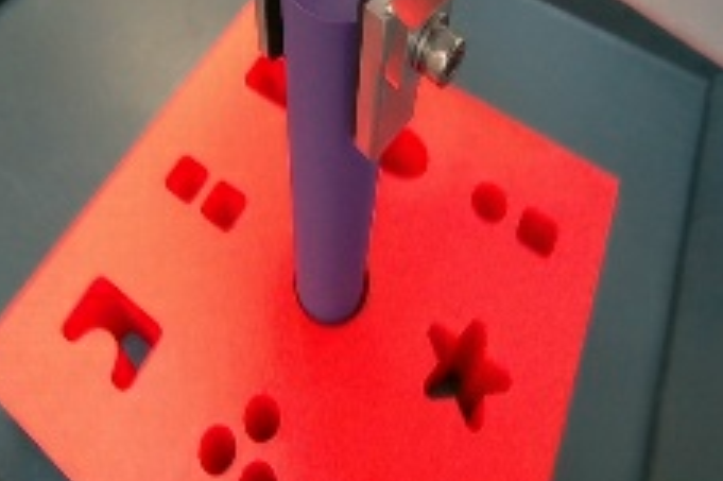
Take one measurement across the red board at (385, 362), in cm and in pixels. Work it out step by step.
Physical span ≈ 23.7 cm
Endpoints: (63, 238), (562, 431)
Apparent span = √((562 - 63)² + (431 - 238)²) = 535 px
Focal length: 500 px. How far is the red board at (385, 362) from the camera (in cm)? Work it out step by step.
Depth = focal length × physical span / apparent span = 500 × 23.7 / 535 = 22.1 cm
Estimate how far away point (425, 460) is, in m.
0.20
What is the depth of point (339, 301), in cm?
21.5
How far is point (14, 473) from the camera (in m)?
0.24
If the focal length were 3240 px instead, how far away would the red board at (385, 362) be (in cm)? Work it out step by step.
Depth = focal length × physical span / apparent span = 3240 × 23.7 / 535 = 143.5 cm
